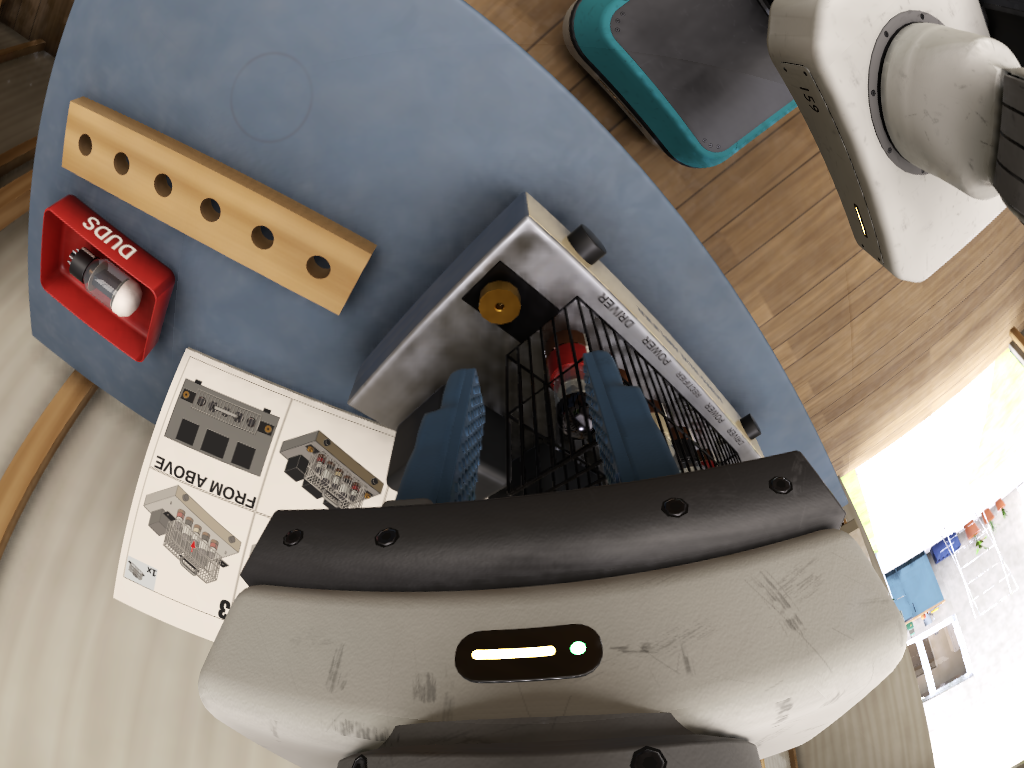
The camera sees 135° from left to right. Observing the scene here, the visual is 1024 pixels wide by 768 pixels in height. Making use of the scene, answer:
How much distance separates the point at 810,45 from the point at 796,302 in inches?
49.59

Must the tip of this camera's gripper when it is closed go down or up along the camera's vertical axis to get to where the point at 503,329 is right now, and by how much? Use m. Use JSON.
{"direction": "up", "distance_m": 0.039}

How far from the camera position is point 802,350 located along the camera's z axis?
4.513ft

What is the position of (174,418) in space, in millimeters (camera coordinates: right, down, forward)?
(-366, 37, 370)

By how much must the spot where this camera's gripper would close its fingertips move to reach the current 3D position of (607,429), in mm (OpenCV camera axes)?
(18, 12, -51)

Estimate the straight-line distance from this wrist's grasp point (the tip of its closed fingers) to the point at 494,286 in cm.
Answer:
13.0

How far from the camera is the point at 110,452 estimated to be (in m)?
0.439

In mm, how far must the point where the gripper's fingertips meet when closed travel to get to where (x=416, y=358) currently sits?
189

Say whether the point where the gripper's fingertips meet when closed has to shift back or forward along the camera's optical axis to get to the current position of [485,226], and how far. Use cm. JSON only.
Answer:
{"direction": "forward", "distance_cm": 16.2}

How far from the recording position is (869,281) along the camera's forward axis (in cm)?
115.4

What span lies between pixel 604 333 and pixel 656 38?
0.637 metres

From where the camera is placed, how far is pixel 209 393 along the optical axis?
0.394 m

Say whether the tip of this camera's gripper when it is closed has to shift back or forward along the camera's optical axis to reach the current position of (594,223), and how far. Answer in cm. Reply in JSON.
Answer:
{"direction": "forward", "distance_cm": 16.0}

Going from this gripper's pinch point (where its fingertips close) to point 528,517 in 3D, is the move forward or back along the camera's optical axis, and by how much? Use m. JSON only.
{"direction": "back", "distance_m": 0.092}

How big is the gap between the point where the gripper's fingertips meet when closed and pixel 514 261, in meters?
0.139

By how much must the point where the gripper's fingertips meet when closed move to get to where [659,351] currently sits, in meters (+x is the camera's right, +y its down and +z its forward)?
(0.109, -0.025, 0.166)

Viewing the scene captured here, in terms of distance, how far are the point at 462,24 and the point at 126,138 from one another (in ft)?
0.963

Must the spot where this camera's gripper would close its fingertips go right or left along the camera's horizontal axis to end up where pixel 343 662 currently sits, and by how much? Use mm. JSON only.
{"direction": "left", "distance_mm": 31}

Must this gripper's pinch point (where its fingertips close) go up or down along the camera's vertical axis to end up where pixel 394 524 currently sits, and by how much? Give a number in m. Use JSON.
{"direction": "down", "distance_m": 0.026}

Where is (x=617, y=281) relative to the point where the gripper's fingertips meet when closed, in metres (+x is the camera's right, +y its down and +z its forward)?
(0.077, -0.082, 0.173)
